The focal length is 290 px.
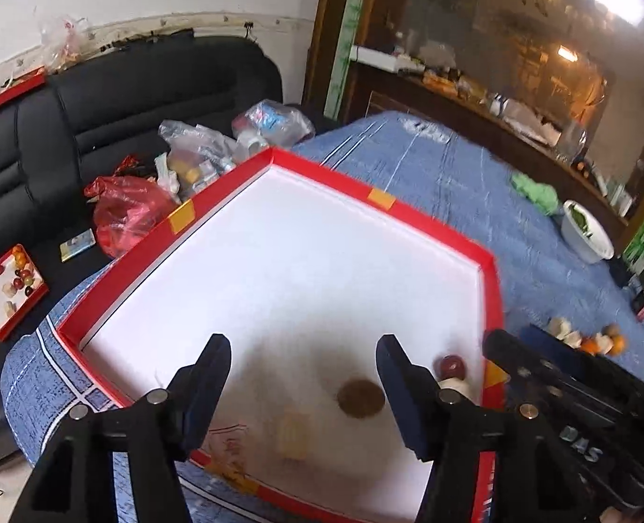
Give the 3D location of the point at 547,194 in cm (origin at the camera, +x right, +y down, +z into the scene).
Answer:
(48.6, -14.2, 47.1)

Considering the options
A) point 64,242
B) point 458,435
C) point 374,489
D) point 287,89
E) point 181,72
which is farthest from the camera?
point 287,89

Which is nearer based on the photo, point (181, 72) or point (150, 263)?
point (150, 263)

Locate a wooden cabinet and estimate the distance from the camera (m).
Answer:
(471, 119), 0.707 m

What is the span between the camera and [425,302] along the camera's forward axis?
0.696ft

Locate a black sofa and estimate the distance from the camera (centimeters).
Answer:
(72, 134), 51.8 centimeters

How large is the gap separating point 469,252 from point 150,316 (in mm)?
269

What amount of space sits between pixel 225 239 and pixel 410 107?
35.00 inches

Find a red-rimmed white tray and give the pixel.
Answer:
(406, 211)

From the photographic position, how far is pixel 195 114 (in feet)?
2.635

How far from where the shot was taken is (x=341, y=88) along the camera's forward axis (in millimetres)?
1128

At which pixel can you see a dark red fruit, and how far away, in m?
[450, 365], 0.160 m

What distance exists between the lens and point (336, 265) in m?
0.214

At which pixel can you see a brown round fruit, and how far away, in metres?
[361, 398], 0.150 metres

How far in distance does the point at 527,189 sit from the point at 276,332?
22.38 inches

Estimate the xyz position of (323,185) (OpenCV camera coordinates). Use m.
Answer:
(0.002, -0.073, 0.272)

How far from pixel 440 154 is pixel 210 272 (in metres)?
0.441

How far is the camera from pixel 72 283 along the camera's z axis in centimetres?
45.7

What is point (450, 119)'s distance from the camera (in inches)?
29.77

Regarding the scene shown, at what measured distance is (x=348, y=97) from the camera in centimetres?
102.9

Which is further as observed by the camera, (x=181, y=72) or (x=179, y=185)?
(x=181, y=72)

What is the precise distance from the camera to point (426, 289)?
222 millimetres
